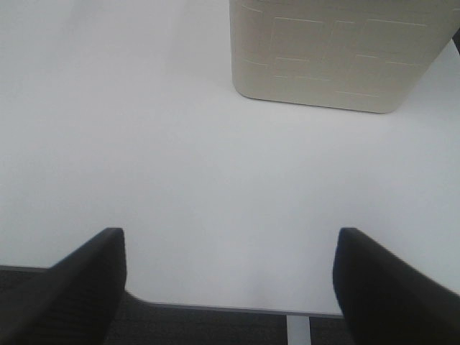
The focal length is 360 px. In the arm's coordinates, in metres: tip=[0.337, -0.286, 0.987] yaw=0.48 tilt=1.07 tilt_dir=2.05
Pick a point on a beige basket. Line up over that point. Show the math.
Beige basket: pixel (338, 57)
Spot straight below the gripper: below the picture
Gap right in the picture ≈ 0.096 m
Gap up in the picture ≈ 0.213 m
Picture right, in the arm's axes = (cos(yaw), sin(yaw)) = (cos(0.48), sin(0.48)) = (0.887, 0.462)
Picture up, in the arm's axes = (-sin(yaw), cos(yaw)) = (-0.462, 0.887)
Move = gap right × picture right + gap up × picture up = 0.096 × (0.887, 0.462) + 0.213 × (-0.462, 0.887) = (-0.013, 0.233) m
New position = tip + move = (0.337, -0.286) + (-0.013, 0.233) = (0.324, -0.053) m
Distance to move = √((-0.013)² + 0.233²) = 0.233 m
Already lined up (within 0.02 m)? 0.233 ≥ 0.02, so no
